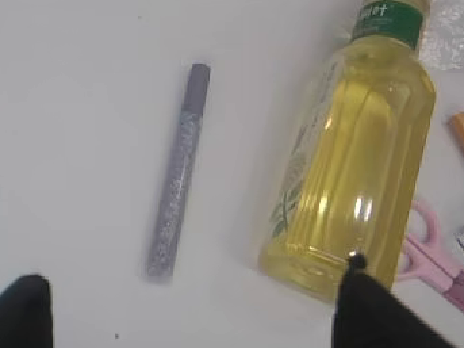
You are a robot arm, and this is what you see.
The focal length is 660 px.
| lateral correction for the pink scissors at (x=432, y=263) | right |
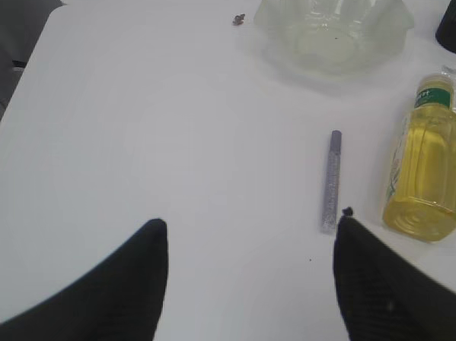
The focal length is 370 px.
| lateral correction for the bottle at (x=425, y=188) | right |
